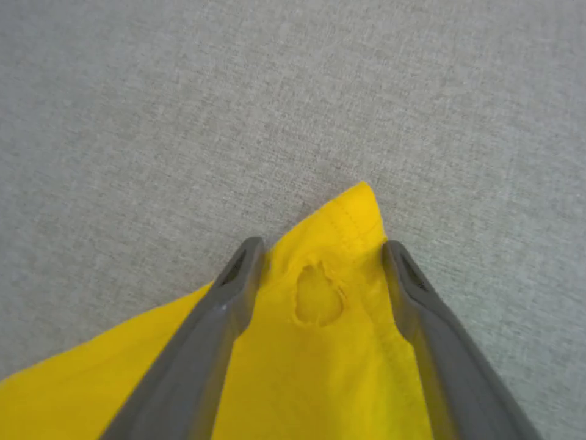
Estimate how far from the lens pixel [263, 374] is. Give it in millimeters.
99
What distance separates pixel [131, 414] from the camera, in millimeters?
54
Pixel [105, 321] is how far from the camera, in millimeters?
108
